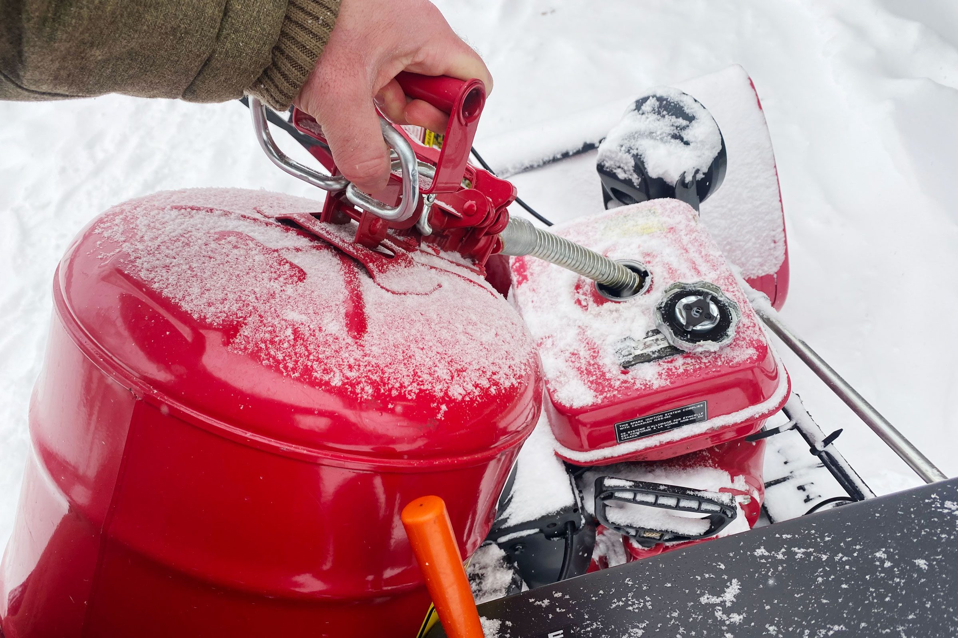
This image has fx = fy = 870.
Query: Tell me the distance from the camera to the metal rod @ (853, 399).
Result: 58.6 centimeters
